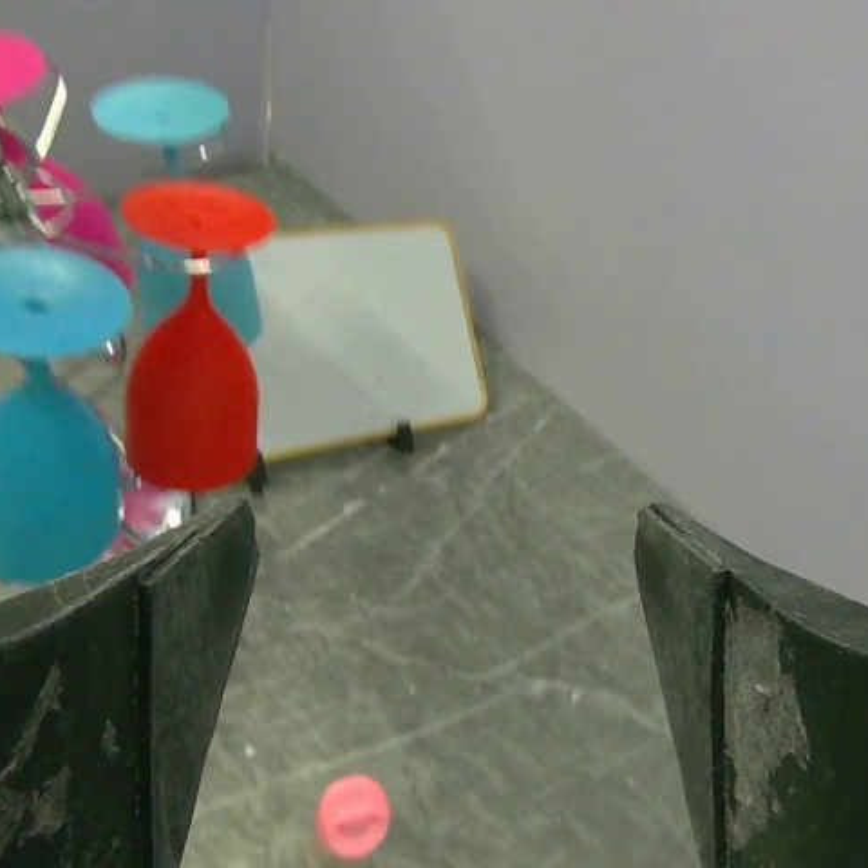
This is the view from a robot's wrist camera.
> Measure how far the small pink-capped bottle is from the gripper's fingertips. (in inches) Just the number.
12.8
